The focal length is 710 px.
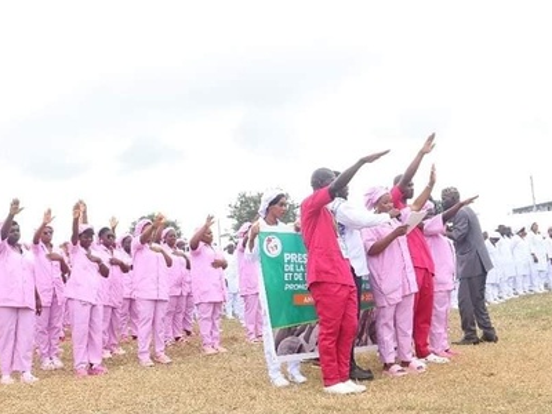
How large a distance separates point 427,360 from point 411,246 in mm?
1295

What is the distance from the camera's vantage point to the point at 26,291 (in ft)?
27.7

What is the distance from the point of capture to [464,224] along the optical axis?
983 cm

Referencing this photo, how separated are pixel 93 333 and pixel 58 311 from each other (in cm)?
222

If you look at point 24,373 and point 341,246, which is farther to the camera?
point 24,373

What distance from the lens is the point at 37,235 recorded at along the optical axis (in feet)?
32.9

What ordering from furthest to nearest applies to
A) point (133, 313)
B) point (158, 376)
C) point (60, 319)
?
point (133, 313) → point (60, 319) → point (158, 376)

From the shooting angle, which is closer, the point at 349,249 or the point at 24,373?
the point at 349,249

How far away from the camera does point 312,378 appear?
7.41 m

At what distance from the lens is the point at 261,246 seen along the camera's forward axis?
7.16 m

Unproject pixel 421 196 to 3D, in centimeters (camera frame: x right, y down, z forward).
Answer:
(152, -11, 746)

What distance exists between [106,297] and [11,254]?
224cm

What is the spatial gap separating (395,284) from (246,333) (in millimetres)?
6890

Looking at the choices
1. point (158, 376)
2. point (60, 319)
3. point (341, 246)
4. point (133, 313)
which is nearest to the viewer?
point (341, 246)

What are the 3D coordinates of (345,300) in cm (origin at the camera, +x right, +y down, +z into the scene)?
(63, 85, 651)

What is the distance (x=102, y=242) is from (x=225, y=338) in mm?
4087

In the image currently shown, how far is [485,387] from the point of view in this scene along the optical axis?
6.21m

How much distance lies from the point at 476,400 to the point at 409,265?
2.10 meters

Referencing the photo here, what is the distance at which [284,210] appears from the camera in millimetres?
7388

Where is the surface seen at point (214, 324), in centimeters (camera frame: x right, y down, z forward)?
(-100, 191, 1153)

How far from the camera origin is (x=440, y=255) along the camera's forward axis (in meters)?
8.77

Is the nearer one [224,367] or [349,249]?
[349,249]

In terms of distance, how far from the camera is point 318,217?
21.5 feet
